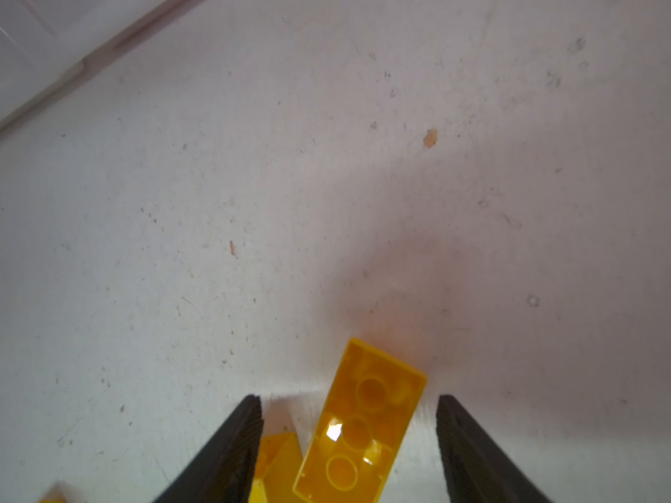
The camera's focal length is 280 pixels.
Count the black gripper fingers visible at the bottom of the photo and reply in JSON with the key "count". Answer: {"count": 2}
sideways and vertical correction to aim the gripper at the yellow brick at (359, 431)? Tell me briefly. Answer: Move 0.7 cm to the right and 2.1 cm down.
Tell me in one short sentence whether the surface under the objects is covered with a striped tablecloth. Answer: No, the surface is plain and pale with some marks on it.
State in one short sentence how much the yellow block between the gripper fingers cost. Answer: I can't tell the block's price from a photo.
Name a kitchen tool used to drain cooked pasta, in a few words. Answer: A colander
